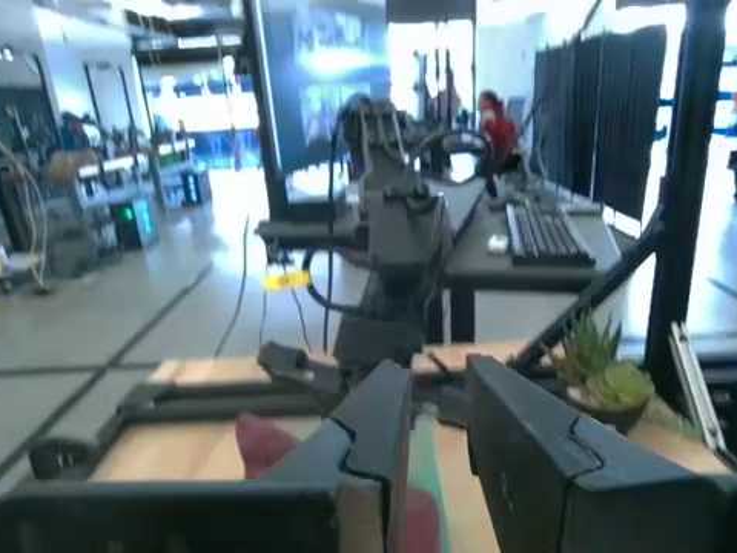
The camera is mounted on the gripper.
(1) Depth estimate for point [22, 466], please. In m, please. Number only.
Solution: 1.9
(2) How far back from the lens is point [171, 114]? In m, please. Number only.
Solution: 5.1
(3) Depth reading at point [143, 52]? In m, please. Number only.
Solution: 4.9
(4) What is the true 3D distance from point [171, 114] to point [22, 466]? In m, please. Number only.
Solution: 4.0
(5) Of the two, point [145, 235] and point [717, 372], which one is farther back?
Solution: point [145, 235]
